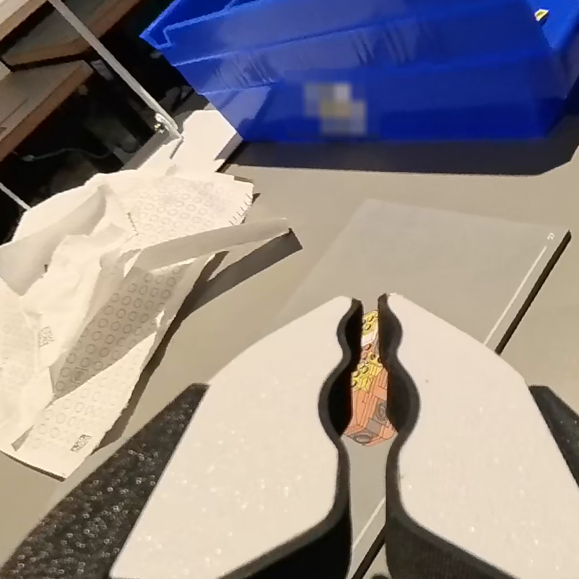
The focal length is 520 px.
what depth is the surface at (54,118) at
(Unit: m) 1.716 m.
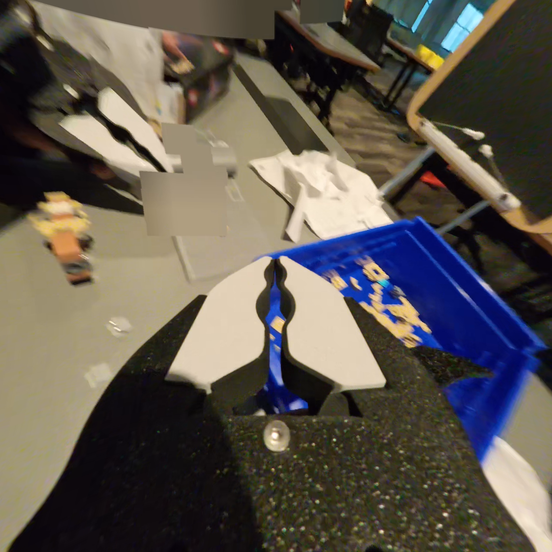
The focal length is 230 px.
what depth is the surface at (32,192) at
(Unit: m) 0.271 m.
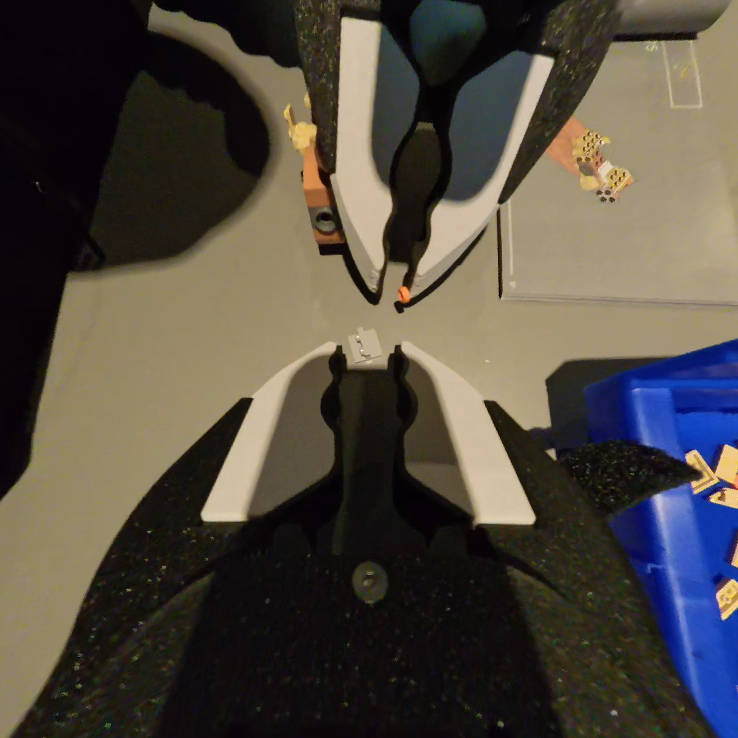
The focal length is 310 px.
what depth is the surface at (235,287) at
(Unit: m) 0.186 m.
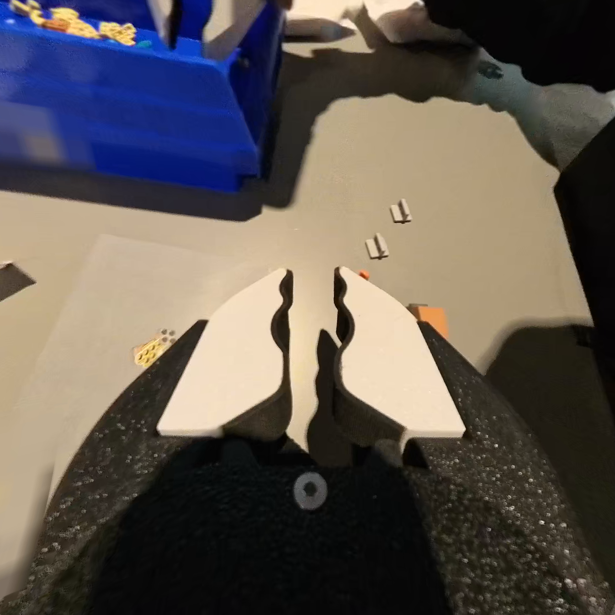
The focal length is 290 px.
what depth is the surface at (579,250) at
(Unit: m) 0.254 m.
